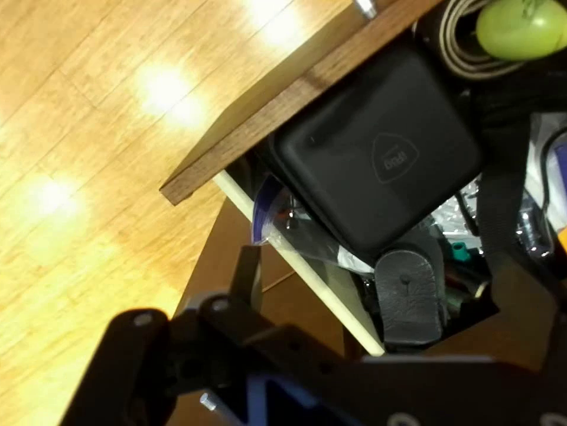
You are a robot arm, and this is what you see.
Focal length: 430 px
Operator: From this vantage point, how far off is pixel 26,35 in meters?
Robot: 1.205
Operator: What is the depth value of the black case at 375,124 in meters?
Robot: 0.286
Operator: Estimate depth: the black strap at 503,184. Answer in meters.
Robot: 0.307
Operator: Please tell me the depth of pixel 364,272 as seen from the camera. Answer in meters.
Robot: 0.362
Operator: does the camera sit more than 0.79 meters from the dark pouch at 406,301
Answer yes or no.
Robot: No.
